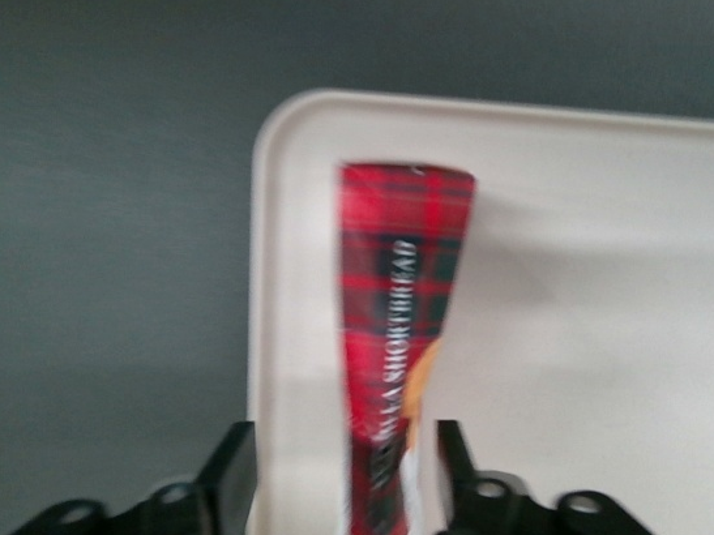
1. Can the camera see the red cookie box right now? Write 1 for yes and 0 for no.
1
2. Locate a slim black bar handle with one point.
This photo doesn't show any slim black bar handle.
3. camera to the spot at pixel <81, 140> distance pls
9.6 in
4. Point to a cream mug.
I can't find the cream mug in this picture.
